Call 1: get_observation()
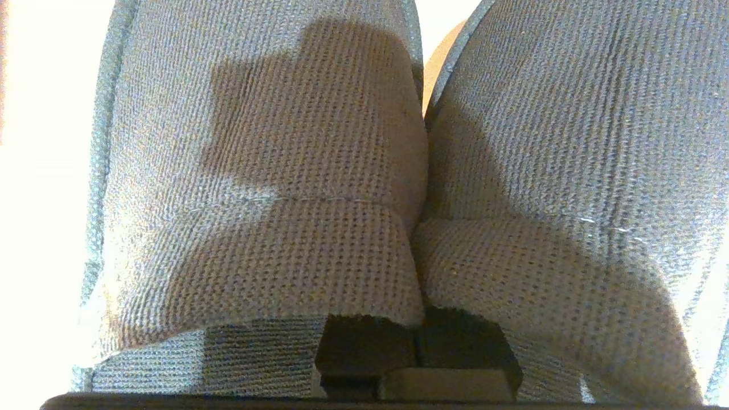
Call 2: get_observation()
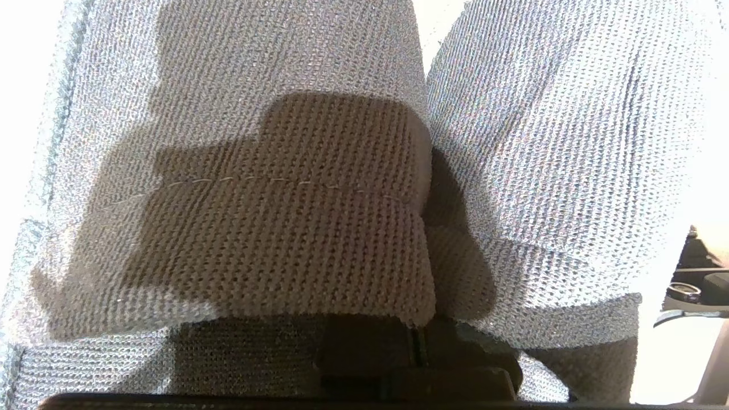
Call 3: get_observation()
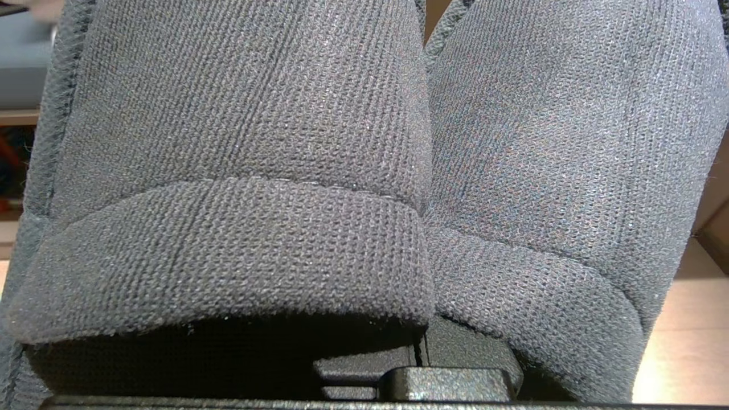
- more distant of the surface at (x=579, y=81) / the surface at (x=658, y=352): surface at (x=658, y=352)
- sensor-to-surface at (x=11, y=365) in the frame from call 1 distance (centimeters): 29
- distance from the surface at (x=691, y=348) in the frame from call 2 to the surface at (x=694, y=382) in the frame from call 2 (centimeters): 4
